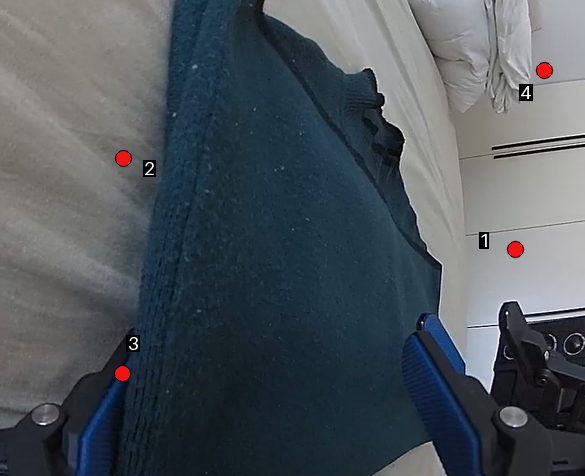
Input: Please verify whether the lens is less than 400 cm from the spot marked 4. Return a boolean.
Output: true
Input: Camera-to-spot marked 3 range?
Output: 8.8 cm
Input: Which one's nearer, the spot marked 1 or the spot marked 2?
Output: the spot marked 2
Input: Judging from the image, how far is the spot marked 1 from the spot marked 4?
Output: 119.8 cm
